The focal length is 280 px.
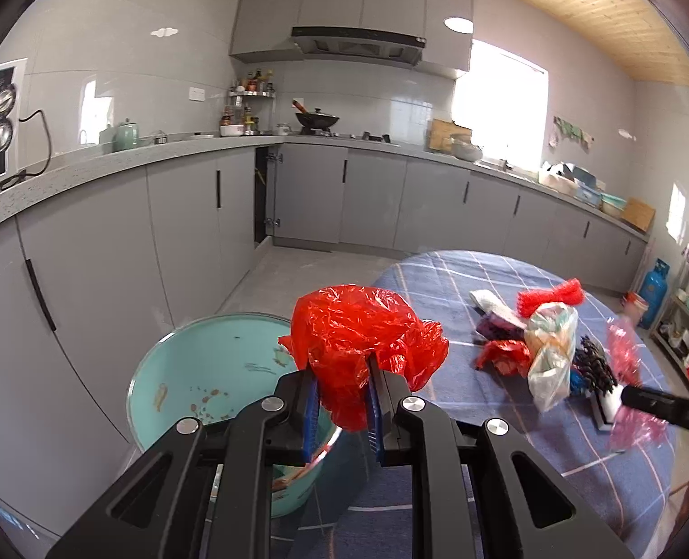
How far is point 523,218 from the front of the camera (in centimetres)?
169.8

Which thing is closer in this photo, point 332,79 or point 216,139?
point 216,139

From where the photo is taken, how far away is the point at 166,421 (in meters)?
0.236

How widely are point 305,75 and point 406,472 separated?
244.3 cm

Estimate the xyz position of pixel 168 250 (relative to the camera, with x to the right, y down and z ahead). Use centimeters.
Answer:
(-51.9, -8.7, 70.3)

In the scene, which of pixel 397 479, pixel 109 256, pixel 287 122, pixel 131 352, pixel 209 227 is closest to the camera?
pixel 397 479

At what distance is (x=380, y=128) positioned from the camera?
6.521 feet

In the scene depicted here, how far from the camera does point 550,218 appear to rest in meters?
1.669

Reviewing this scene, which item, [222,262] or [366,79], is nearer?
[222,262]

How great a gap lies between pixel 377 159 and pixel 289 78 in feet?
3.672

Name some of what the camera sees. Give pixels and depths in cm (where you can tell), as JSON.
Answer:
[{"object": "pink wrapper", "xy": [633, 431]}, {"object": "clear bag", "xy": [549, 348]}, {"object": "teal bin", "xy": [204, 370], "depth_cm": 31.7}, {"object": "crumpled red plastic bag", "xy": [362, 330], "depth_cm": 10.5}]

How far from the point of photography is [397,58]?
64.58 inches

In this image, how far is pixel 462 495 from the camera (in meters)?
0.042

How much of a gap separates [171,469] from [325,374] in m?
0.061

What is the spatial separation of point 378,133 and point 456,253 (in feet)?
6.080

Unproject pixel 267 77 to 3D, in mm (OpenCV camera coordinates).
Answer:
(-609, -1618, 1734)

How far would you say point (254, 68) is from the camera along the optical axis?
1.733 m

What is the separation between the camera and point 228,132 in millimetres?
1395
